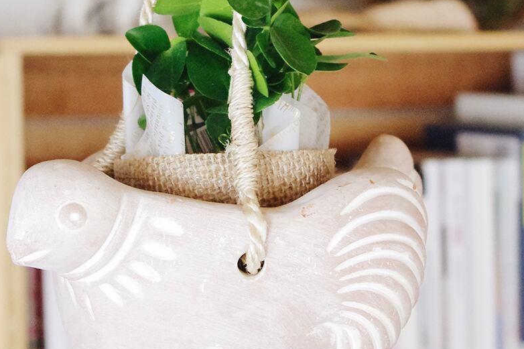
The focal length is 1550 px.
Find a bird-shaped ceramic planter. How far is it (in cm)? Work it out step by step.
Pixel: (214, 309)
Endpoints: (11, 257), (416, 288)
Apparent span = sqrt((416 - 11)^2 + (288 - 257)^2) = 406 px
Real span ≈ 18.2 cm
Distance = focal length * real span / apparent span = 1550 * 18.2 / 406 = 69.5 cm
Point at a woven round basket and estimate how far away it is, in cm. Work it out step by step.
Pixel: (219, 181)
Endpoints: (112, 175), (334, 174)
Apparent span = sqrt((334 - 112)^2 + (175 - 174)^2) = 222 px
Real span ≈ 10.4 cm
Distance = focal length * real span / apparent span = 1550 * 10.4 / 222 = 72.6 cm
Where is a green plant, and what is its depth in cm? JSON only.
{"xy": [212, 28], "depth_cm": 75.2}
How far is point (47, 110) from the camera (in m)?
1.34
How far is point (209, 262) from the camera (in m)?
0.69
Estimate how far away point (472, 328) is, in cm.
129.7
